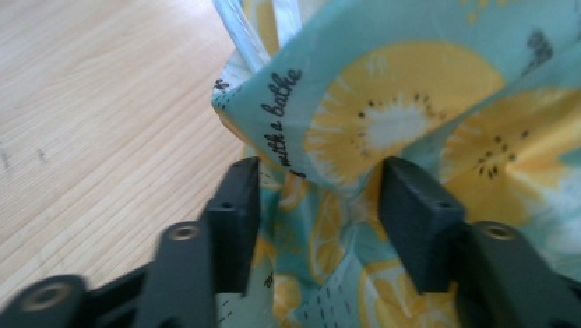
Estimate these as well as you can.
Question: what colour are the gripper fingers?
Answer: black

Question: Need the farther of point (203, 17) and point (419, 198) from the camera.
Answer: point (203, 17)

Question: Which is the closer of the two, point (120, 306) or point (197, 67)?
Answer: point (120, 306)

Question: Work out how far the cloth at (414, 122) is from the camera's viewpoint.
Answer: 9.7 cm

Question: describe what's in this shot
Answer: A black two-finger gripper is at a crumpled teal fabric-like item printed with yellow fruit slices and dark lettering, on a light wood-grain surface.

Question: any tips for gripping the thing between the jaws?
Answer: pinch a bunched fold gently

